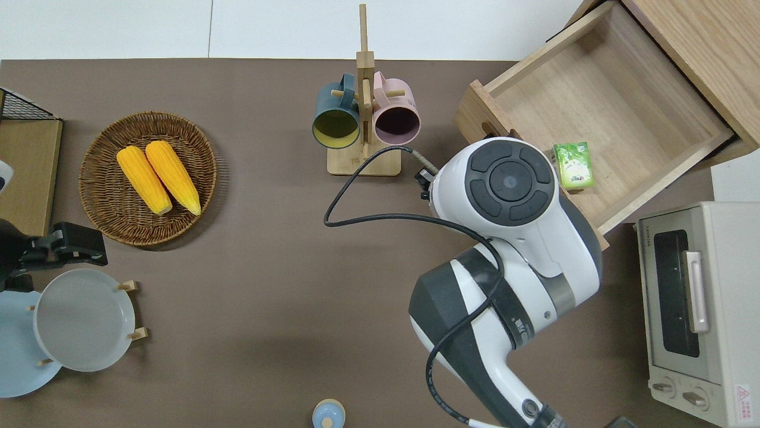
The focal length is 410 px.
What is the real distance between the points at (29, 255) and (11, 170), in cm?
10.1
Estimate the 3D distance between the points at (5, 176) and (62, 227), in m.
0.09
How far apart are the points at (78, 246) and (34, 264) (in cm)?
4.4
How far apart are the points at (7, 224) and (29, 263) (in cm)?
5.0
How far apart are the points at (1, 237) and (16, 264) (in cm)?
3.1
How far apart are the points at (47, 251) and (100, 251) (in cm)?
5.0
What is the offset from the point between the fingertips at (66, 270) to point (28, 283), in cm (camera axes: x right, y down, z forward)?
-3.8, 1.5, -1.0
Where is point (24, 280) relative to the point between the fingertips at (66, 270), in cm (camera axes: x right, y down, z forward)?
-3.9, 1.0, -1.5
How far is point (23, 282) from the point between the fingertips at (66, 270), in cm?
4.4
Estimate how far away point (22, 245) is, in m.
0.40
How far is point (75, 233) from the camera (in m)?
0.44
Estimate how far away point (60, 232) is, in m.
0.42
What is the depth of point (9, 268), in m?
0.39
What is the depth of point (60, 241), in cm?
41.9
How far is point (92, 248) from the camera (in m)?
0.46
